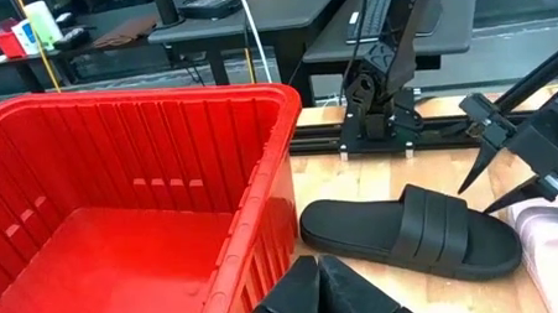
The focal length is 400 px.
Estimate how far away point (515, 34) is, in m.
3.023
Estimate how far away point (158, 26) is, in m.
1.111
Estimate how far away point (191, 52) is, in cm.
107.0
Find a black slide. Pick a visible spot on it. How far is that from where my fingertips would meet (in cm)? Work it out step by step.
Where the fingertips would meet: pixel (310, 275), depth: about 11.0 cm
Black slide: pixel (420, 233), depth: about 45.6 cm
Forward = object depth - fingertip depth = 45.6 - 11.0 = 34.6 cm
Right of the fingertips: about 15.7 cm
Down from the fingertips: about 1.2 cm
Total distance = sqrt(forward^2 + right^2 + down^2) = sqrt(34.6^2 + 15.7^2 + 1.2^2) = 38.0 cm
